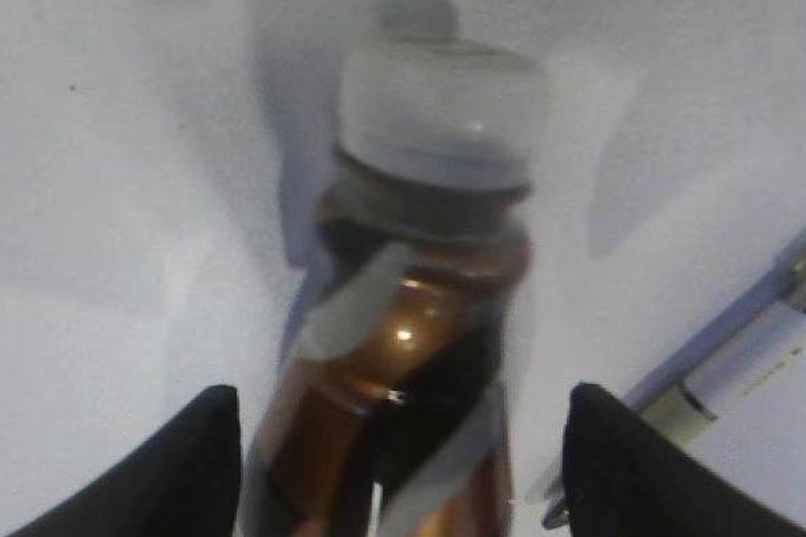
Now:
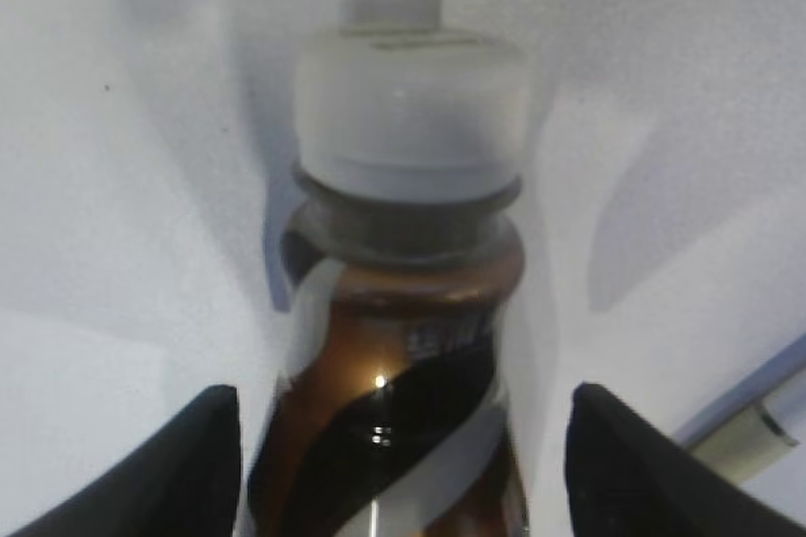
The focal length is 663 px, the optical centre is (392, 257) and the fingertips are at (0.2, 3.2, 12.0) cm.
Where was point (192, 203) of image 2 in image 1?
[208, 177]
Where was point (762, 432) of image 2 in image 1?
[686, 409]
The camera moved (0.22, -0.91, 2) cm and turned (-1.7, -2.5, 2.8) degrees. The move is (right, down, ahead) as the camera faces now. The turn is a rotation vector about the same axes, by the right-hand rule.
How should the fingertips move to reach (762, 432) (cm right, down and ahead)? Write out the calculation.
Same point in image 1: (686, 409)
Lens distortion: small
Without the rotation = (686, 409) rotated by (1.7, 2.5, -2.8) degrees = (726, 376)
Parallax in y = 376 − 432 = -56 px
Pixels from centre = 376 − 257 = 119 px
Depth = (focal length × move down − pixels from centre × move ahead) ÷ parallax = (663 × (-0.91) − 119 × 2) ÷ (-56) = (-603.33 − 238) ÷ (-56) = -841.33 ÷ (-56) = 15.0 cm
Right of the camera = (x − centre x) × depth ÷ focal length = (762 − 392) × 15.0 ÷ 663 = 8.4 cm
Down from the camera = (y − centre y) × depth ÷ focal length = (432 − 257) × 15.0 ÷ 663 = 4.0 cm
Offset = (right, down, depth) − fingertips = (8.4, 4.0, 15.0) − (0.2, 3.2, 12.0) = (8.2, 0.8, 3.0) cm
Is that point where the fingertips would close? no
